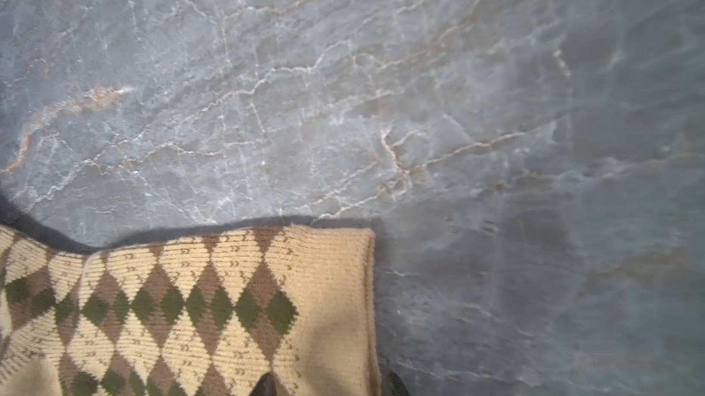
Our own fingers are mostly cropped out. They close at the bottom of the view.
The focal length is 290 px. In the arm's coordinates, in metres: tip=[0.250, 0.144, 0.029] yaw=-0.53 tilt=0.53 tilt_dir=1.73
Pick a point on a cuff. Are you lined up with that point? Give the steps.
Cuff: at (335, 318)
Going straight down, the gripper lands at: (336, 378)
Offset right in the picture: about 0.000 m
Offset up in the picture: about 0.021 m
Picture right, in the arm's axes = (cos(yaw), sin(yaw)) = (cos(-0.53), sin(-0.53)) = (0.863, -0.506)
Picture up, in the arm's axes = (-sin(yaw), cos(yaw)) = (0.506, 0.863)
Move = offset right * picture right + offset up * picture up = 0.000 * (0.863, -0.506) + 0.021 * (0.506, 0.863) = (0.011, 0.018) m
Target = tip + move = (0.250, 0.144) + (0.011, 0.018) = (0.261, 0.162) m
Length of the move = sqrt(0.011^2 + 0.018^2) = 0.021 m
Lined up (within 0.02 m)? 0.021 >= 0.02, so no
